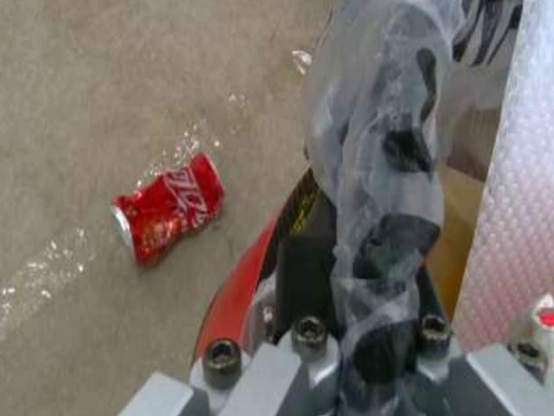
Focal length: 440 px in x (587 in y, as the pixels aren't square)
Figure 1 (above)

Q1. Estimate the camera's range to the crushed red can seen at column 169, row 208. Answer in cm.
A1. 52.0

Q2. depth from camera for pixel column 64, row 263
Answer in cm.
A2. 50.4

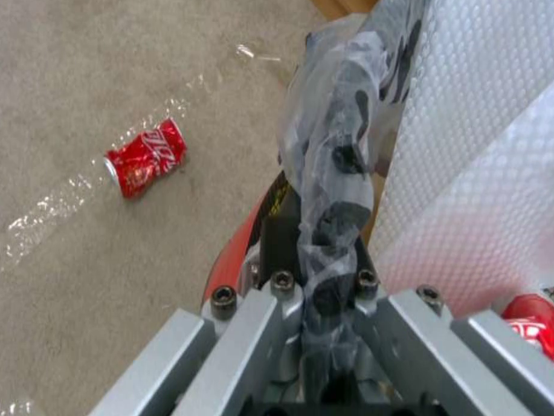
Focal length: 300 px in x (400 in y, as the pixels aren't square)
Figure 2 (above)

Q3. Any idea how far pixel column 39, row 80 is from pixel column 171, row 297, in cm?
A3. 36.6

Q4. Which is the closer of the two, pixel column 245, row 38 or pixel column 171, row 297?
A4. pixel column 171, row 297

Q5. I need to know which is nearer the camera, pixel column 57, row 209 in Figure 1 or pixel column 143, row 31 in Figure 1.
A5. pixel column 57, row 209 in Figure 1

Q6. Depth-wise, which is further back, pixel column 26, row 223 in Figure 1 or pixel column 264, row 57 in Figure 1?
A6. pixel column 264, row 57 in Figure 1

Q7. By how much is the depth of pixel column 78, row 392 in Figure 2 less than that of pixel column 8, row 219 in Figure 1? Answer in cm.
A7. 11.8

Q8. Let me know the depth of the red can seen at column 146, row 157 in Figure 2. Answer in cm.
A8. 49.0

